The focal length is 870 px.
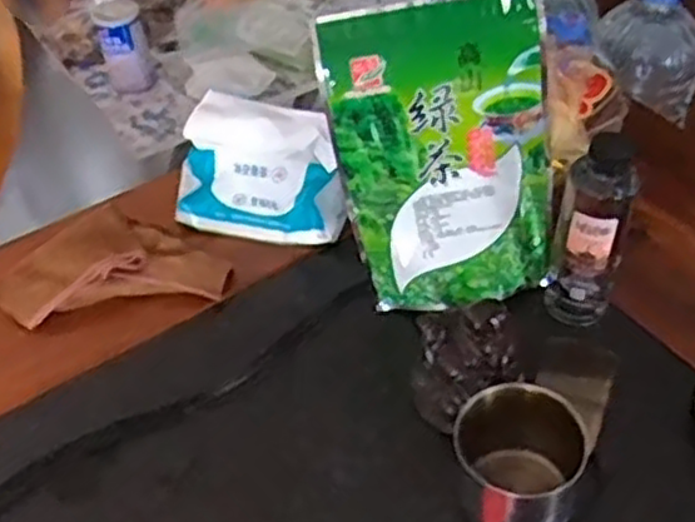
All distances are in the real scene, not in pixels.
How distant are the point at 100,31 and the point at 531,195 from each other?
0.788 m

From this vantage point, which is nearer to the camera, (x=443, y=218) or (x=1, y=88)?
(x=443, y=218)

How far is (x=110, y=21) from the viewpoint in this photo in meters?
1.259

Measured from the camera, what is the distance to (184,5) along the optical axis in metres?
1.375

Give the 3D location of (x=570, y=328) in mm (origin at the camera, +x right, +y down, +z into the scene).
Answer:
(189, 57, 724)

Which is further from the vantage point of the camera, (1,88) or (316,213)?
(1,88)

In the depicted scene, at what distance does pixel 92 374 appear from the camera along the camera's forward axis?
2.380 feet

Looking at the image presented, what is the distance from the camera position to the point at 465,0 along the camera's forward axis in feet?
2.082

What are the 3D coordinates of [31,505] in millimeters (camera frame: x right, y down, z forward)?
(-230, 179, 655)

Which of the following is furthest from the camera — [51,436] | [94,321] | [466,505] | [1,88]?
[1,88]

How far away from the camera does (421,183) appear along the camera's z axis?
72.1 centimetres

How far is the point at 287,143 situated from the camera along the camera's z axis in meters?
0.781

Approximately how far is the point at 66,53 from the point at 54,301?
0.719 metres

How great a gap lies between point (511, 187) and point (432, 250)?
8.5 centimetres

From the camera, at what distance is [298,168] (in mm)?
786

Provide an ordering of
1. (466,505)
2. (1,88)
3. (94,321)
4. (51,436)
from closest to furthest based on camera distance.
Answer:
(466,505) → (51,436) → (94,321) → (1,88)

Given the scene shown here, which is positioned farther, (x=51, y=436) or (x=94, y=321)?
(x=94, y=321)

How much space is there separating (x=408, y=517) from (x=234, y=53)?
86.6 centimetres

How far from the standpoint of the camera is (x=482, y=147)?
0.695 m

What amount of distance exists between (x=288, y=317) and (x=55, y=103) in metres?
1.185

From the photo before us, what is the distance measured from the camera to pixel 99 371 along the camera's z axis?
2.388 ft

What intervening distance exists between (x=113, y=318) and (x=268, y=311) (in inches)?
5.26

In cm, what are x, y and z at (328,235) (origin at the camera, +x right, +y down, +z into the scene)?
(-1.7, -2.3, 79.5)
